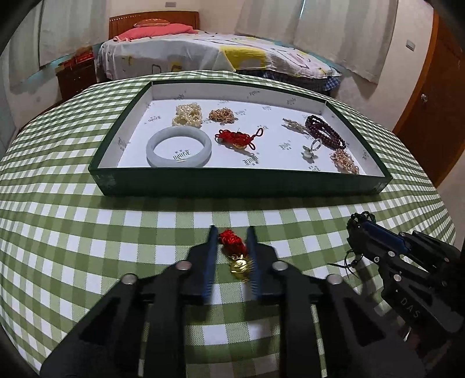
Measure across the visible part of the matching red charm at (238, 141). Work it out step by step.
True span: about 1.9 cm
Edges: (238, 131), (239, 149)
Span in the image = sqrt((239 - 238)^2 + (149 - 131)^2) = 18 px
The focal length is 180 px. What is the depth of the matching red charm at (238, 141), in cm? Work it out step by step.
Distance = focal length * true span / span in the image = 180 * 1.9 / 18 = 19.0 cm
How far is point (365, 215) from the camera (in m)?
0.145
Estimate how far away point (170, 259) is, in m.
0.111
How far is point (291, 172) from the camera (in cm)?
13.0
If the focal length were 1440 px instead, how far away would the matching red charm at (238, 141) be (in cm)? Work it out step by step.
Distance = focal length * true span / span in the image = 1440 * 1.9 / 18 = 152.0 cm
